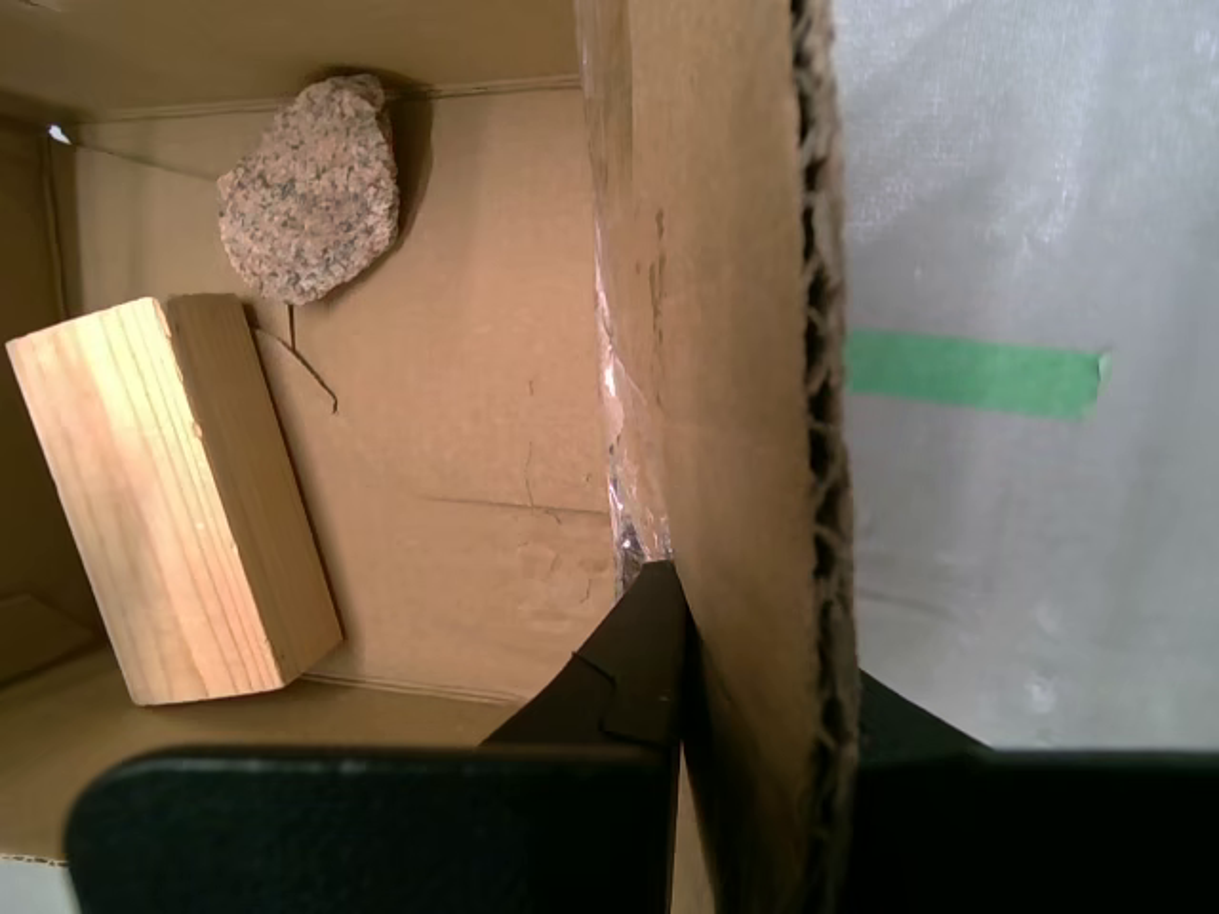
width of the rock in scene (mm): 54
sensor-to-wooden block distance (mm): 215
